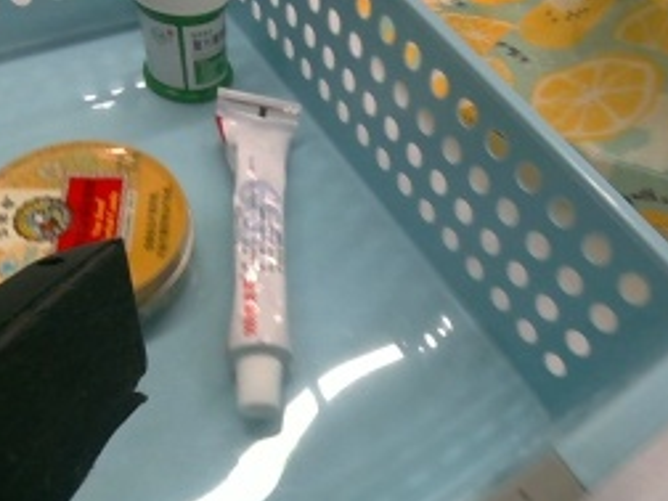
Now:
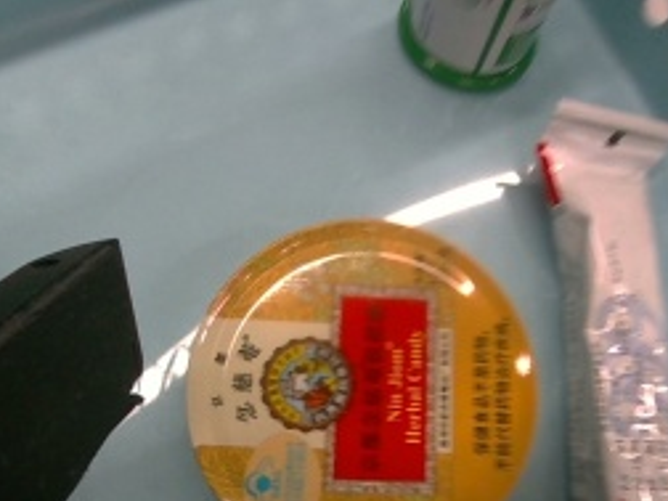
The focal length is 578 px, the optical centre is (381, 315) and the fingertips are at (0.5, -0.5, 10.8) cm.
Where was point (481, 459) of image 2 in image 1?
[148, 252]
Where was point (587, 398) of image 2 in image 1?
[233, 232]
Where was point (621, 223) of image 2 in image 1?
[260, 150]
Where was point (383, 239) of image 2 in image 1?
[98, 149]
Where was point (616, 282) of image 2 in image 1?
[251, 174]
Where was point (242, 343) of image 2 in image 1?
[4, 200]
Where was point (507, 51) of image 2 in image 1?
[199, 73]
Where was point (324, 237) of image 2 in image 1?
[62, 149]
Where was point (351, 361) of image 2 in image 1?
[72, 208]
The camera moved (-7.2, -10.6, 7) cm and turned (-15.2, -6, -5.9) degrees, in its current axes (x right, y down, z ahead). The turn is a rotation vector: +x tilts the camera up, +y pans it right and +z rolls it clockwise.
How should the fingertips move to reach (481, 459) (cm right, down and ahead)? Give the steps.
Same point in image 1: (148, 252)
Lens distortion: small
With the camera's turn undone = (148, 252) rotated by (15.2, 6, 5.9) degrees = (218, 72)
Shift in y = 72 - 459 = -387 px
Pixels from centre = 72 - 315 = -243 px
Depth = (focal length * move down - pixels from centre * move ahead) / shift = (578 * (-10.6) - (-243) * 7) / (-387) = (-6126.8 - (-1701)) / (-387) = -4425.8 / (-387) = 11.4 cm
Right of the camera = (x - centre x) * depth / focal length = (481 - 381) * 11.4 / 578 = 2.0 cm
Down from the camera = (y - centre y) * depth / focal length = (459 - 315) * 11.4 / 578 = 2.8 cm
Offset = (right, down, depth) - fingertips = (2.0, 2.8, 11.4) - (0.5, -0.5, 10.8) = (1.5, 3.3, 0.6) cm
Would closing now pinch that exact spot? no
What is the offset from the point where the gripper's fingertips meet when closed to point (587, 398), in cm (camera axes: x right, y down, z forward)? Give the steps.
Same point in image 1: (233, 232)
Lens distortion: small
With the camera's turn undone = (233, 232) rotated by (15.2, 6, 5.9) degrees = (305, 56)
Shift in y = 56 - 398 = -342 px
Pixels from centre = 56 - 315 = -259 px
Depth = (focal length * move down - pixels from centre * move ahead) / shift = (578 * (-10.6) - (-259) * 7) / (-342) = (-6126.8 - (-1813)) / (-342) = -4313.8 / (-342) = 12.6 cm
Right of the camera = (x - centre x) * depth / focal length = (587 - 381) * 12.6 / 578 = 4.5 cm
Down from the camera = (y - centre y) * depth / focal length = (398 - 315) * 12.6 / 578 = 1.8 cm
Offset = (right, down, depth) - fingertips = (4.5, 1.8, 12.6) - (0.5, -0.5, 10.8) = (4.0, 2.3, 1.8) cm
Would closing now pinch that exact spot? no
